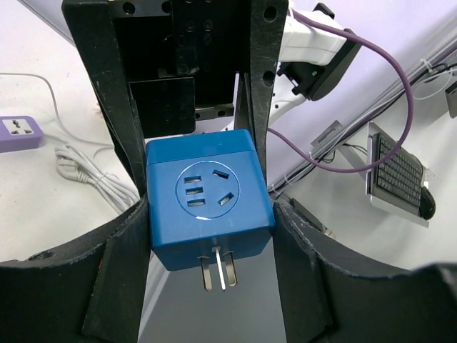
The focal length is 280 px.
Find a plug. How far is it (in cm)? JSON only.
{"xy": [211, 211], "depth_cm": 13.1}
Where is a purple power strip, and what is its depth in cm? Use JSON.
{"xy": [21, 133], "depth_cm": 44.8}
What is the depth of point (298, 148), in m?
0.878
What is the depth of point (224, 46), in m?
0.166
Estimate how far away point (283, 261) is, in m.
0.122
